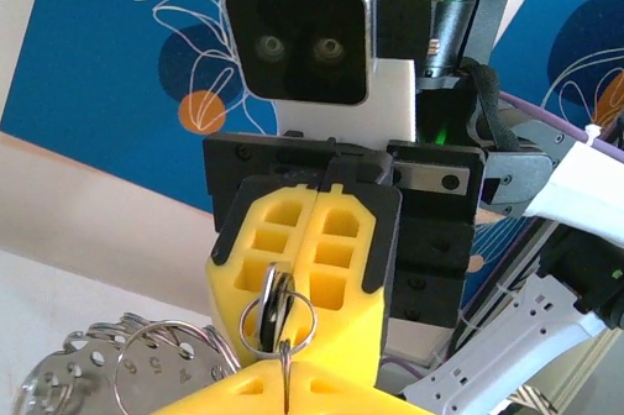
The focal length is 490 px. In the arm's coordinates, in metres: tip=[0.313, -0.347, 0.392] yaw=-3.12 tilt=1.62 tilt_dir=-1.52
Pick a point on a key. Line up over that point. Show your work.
Key: at (277, 314)
Going straight down, the gripper lands: below the image
Error right in the image ≈ -0.001 m
Error up in the image ≈ 0.028 m
Image right, in the arm's axes = (cos(yaw), sin(yaw)) = (cos(-3.12), sin(-3.12)) = (-1.000, -0.022)
Image up, in the arm's axes = (-sin(yaw), cos(yaw)) = (0.022, -1.000)
Move = error right × image right + error up × image up = -0.001 × (-1.000, -0.022) + 0.028 × (0.022, -1.000) = (0.002, -0.028) m
Target = tip + move = (0.313, -0.347) + (0.002, -0.028) = (0.315, -0.375) m
Distance to move = √(0.002² + (-0.028)²) = 0.028 m
Lined up before moving (within 0.02 m)? 0.028 ≥ 0.02, so no
